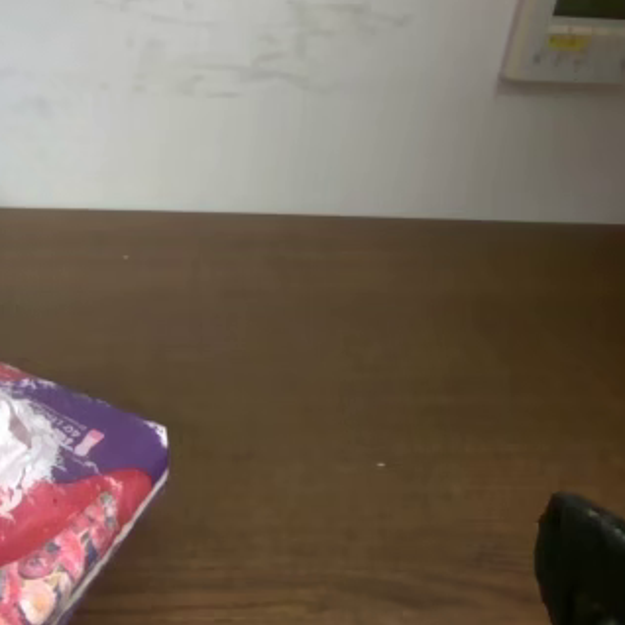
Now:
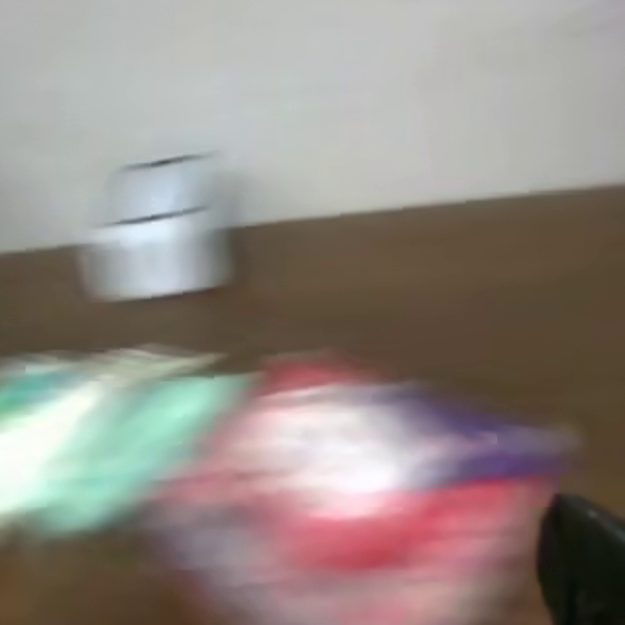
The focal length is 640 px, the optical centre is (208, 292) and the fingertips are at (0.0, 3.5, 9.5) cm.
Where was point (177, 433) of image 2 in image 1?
out of view
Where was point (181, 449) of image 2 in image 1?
out of view
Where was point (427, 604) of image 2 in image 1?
[41, 597]
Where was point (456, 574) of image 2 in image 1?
[81, 564]
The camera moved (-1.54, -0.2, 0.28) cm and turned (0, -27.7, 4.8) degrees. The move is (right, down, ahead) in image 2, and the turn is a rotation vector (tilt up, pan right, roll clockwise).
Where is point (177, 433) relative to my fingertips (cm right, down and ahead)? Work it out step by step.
Same point in image 1: out of view, so can't triangulate
Depth ≈ 34.5 cm
Right of the camera = (x - centre x) * depth / focal length = (177 - 208) * 34.5 / 640 = -1.7 cm
Down from the camera = (y - centre y) * depth / focal length = (433 - 292) * 34.5 / 640 = 7.6 cm
Offset = (right, down, depth) - fingertips = (-1.7, 7.6, 34.5) - (0.0, 3.5, 9.5) = (-1.7, 4.1, 25.0) cm
Between the fingers? no
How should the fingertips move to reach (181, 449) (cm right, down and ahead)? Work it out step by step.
Same point in image 1: out of view, so can't triangulate
Depth ≈ 34.0 cm
Right of the camera = (x - centre x) * depth / focal length = (181 - 208) * 34.0 / 640 = -1.4 cm
Down from the camera = (y - centre y) * depth / focal length = (449 - 292) * 34.0 / 640 = 8.3 cm
Offset = (right, down, depth) - fingertips = (-1.4, 8.3, 34.0) - (0.0, 3.5, 9.5) = (-1.4, 4.8, 24.5) cm
Between the fingers? no
